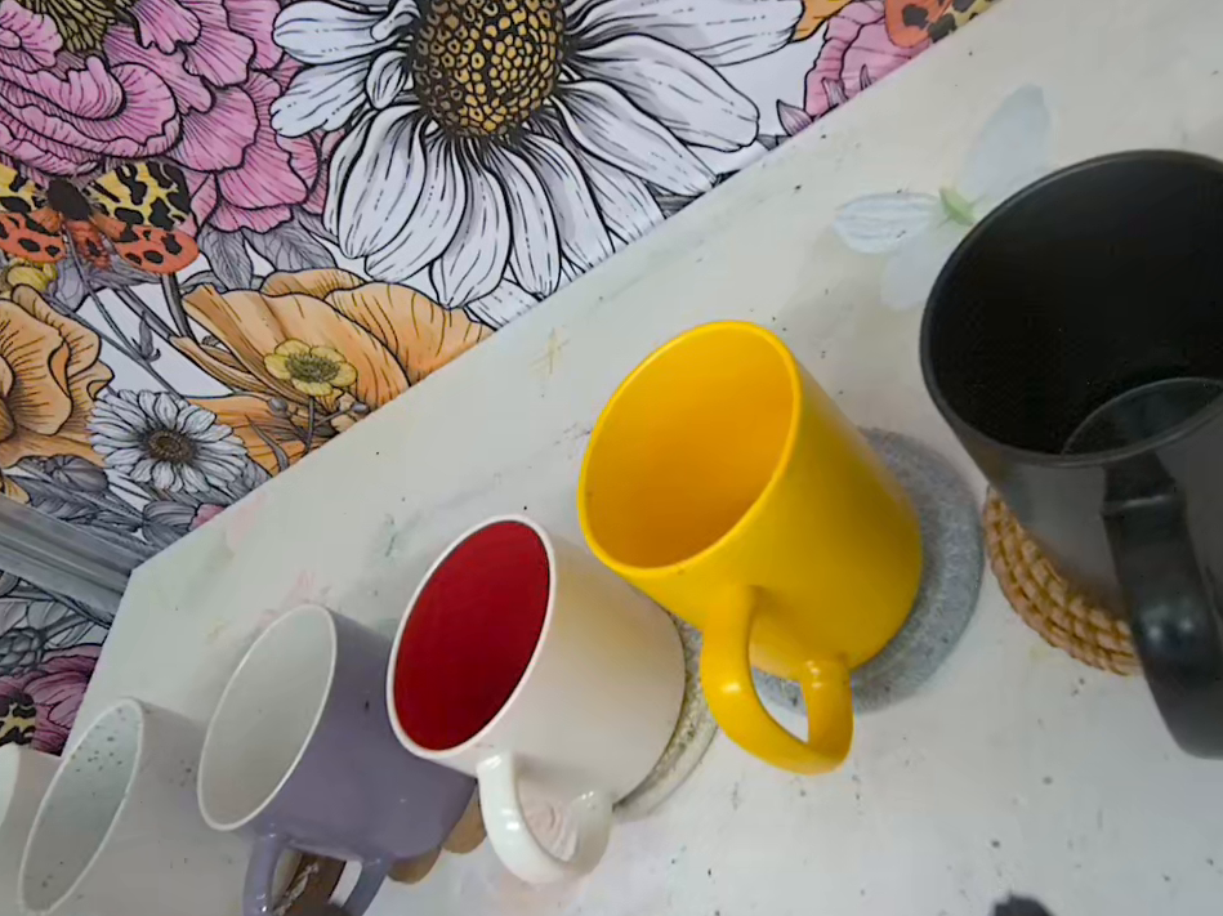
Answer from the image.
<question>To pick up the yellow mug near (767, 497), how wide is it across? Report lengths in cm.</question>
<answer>7.7</answer>
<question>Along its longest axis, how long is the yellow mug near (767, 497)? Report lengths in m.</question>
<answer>0.114</answer>
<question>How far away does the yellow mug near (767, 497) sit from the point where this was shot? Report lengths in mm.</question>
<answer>228</answer>
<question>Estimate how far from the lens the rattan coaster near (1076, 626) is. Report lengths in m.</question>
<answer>0.264</answer>
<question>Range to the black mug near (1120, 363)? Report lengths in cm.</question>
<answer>26.3</answer>
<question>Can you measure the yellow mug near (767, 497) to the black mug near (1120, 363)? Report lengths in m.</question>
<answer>0.122</answer>
